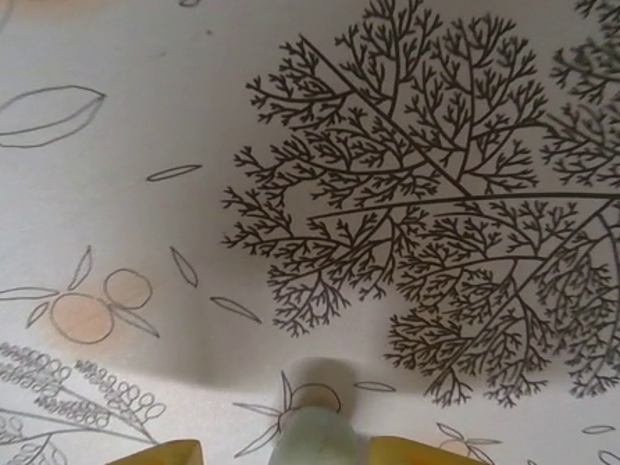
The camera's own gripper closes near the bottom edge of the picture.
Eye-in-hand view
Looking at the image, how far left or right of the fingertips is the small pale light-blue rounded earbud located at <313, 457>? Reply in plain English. Just about 5mm right.
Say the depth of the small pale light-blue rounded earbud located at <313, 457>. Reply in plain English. Around 99mm.
